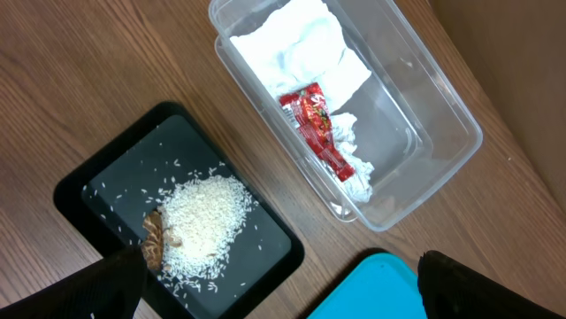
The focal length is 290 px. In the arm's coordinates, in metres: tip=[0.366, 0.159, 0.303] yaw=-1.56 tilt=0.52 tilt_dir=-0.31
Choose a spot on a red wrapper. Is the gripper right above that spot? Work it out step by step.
Red wrapper: at (303, 105)
Where the gripper would land: (243, 193)
Error right in the image ≈ 0.074 m
Error up in the image ≈ 0.118 m
Image right, in the arm's axes = (cos(yaw), sin(yaw)) = (cos(-1.56), sin(-1.56)) = (0.011, -1.000)
Image up, in the arm's axes = (-sin(yaw), cos(yaw)) = (1.000, 0.011)
Move = error right × image right + error up × image up = 0.074 × (0.011, -1.000) + 0.118 × (1.000, 0.011) = (0.119, -0.073) m
Goal = tip + move = (0.366, 0.159) + (0.119, -0.073) = (0.485, 0.086) m
Length of the move = √(0.119² + (-0.073)²) = 0.140 m
Lined up (within 0.02 m)? 0.140 ≥ 0.02, so no
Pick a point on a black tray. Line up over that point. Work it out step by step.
Black tray: at (164, 138)
Where the gripper would land: (243, 193)
Error right in the image ≈ -0.106 m
Error up in the image ≈ 0.072 m
Image right, in the arm's axes = (cos(yaw), sin(yaw)) = (cos(-1.56), sin(-1.56)) = (0.011, -1.000)
Image up, in the arm's axes = (-sin(yaw), cos(yaw)) = (1.000, 0.011)
Move = error right × image right + error up × image up = -0.106 × (0.011, -1.000) + 0.072 × (1.000, 0.011) = (0.071, 0.107) m
Goal = tip + move = (0.366, 0.159) + (0.071, 0.107) = (0.437, 0.266) m
Length of the move = √(0.071² + 0.107²) = 0.128 m
Lined up already (within 0.02 m)? 0.128 ≥ 0.02, so no
